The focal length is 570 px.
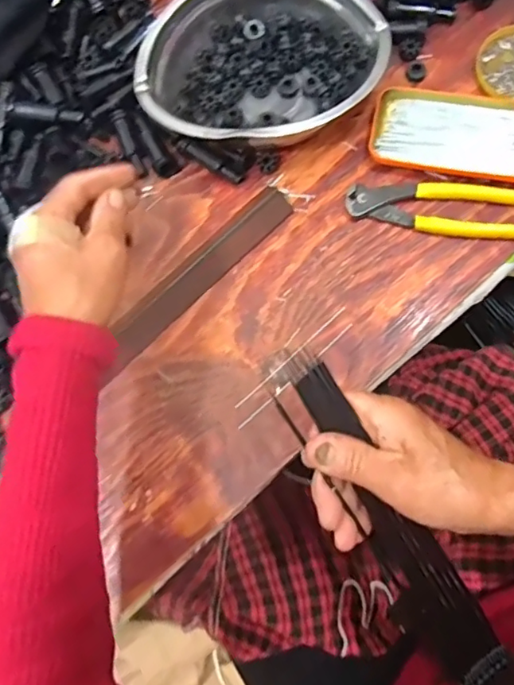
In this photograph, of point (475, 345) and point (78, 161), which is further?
point (475, 345)

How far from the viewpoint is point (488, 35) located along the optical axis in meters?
0.488

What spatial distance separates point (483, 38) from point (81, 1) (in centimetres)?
40.4

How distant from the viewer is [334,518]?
369mm

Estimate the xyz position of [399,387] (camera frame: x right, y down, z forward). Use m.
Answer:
(0.145, 0.042, 0.574)

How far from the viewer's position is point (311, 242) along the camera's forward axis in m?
0.479

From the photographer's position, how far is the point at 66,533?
0.338m

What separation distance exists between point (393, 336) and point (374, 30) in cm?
27.1

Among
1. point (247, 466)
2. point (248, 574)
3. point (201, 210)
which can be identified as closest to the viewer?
point (247, 466)

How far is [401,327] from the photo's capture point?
45.6 centimetres

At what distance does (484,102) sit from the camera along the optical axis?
0.471 meters

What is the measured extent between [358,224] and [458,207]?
9.0cm

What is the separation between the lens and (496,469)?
1.133ft

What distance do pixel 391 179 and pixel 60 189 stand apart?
27.4 cm

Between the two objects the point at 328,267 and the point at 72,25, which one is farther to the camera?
the point at 72,25

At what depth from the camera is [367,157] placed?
486mm

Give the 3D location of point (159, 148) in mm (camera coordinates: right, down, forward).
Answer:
(-88, -179, 504)

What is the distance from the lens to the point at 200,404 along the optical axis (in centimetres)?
47.3

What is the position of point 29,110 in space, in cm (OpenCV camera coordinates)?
(-20.4, -21.1, 50.0)

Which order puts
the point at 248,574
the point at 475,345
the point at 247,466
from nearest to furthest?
the point at 247,466
the point at 248,574
the point at 475,345

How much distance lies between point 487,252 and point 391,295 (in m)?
0.091

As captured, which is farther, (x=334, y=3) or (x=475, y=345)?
(x=475, y=345)
